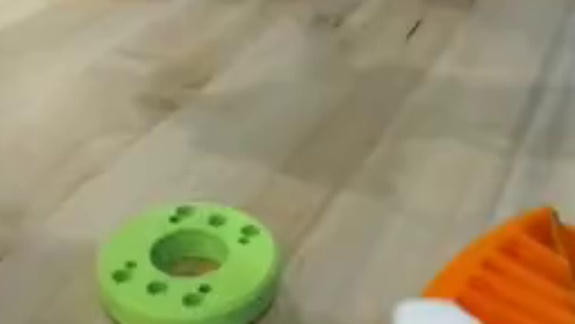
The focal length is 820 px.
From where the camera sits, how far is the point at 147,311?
375 millimetres

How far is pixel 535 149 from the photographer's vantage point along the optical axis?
53.2 centimetres

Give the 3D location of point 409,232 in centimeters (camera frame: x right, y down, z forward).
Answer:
(6.9, 4.0, 45.6)

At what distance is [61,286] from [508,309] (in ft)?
1.05

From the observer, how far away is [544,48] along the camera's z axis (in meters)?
0.66

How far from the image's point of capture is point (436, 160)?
1.704ft

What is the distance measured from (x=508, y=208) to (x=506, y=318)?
0.36 metres

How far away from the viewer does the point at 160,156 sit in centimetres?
51.9

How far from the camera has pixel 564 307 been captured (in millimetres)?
141

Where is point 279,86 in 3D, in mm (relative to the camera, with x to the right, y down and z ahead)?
(-5, -54, 599)

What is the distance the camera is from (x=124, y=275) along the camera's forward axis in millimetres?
397

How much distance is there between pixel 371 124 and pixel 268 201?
0.372 feet

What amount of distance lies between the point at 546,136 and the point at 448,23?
186 mm

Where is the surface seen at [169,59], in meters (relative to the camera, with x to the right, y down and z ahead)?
(-0.087, -0.076, 0.631)

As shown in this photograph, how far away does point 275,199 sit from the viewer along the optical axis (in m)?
0.48

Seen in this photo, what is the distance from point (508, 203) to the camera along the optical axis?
1.582 ft

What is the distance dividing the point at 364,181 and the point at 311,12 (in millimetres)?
256
